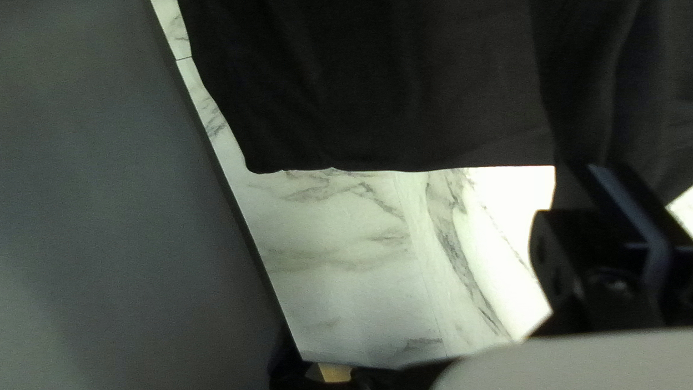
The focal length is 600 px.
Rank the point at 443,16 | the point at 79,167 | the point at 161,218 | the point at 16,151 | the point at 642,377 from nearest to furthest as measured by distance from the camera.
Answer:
the point at 642,377 → the point at 443,16 → the point at 16,151 → the point at 79,167 → the point at 161,218

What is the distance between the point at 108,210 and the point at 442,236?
0.827 feet

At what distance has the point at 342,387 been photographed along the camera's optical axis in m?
0.554

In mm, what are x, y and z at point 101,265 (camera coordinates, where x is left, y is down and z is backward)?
(182, 53, -445)

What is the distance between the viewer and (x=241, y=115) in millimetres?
460

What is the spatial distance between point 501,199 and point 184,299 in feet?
0.905

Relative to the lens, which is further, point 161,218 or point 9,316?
point 161,218

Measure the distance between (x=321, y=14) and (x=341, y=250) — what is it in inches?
7.65

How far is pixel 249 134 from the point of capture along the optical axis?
0.465m

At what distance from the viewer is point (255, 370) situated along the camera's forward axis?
22.63 inches

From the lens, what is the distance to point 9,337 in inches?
15.17

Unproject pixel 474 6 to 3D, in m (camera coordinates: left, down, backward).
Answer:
(-0.075, -0.109, -0.352)

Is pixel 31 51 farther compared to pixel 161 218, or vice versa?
pixel 161 218

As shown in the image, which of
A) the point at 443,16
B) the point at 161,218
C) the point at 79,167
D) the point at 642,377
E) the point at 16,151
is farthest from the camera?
the point at 161,218

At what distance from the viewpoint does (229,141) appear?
49.3 centimetres

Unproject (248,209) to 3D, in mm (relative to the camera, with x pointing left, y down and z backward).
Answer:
(85, 12, -523)

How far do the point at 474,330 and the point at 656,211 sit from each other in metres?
0.367

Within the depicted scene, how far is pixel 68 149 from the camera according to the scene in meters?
0.428

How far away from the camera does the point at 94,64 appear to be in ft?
1.475

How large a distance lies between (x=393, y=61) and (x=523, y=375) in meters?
0.336

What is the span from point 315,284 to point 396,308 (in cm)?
7.8

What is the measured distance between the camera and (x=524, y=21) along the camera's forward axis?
34.4 centimetres

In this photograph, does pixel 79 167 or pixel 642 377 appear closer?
pixel 642 377
